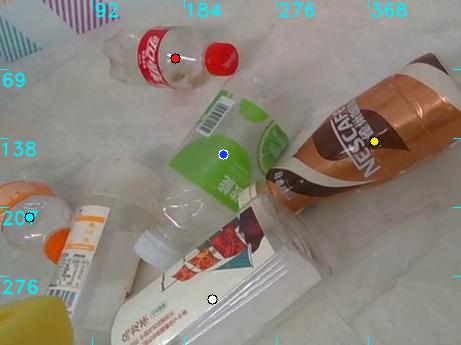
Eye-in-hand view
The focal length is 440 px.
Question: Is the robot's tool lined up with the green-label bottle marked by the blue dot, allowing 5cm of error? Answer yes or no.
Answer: No.

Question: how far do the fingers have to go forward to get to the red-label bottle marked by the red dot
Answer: Close to 33.8cm.

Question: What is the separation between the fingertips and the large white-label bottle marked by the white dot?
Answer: Estimated at 16.1cm.

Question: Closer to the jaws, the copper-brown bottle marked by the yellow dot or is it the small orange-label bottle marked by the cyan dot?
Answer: It's the copper-brown bottle that's closer.

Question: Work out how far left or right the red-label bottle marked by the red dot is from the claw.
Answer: About 10.0cm left.

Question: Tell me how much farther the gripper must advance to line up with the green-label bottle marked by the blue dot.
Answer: Roughly 21.0cm ahead of the tips.

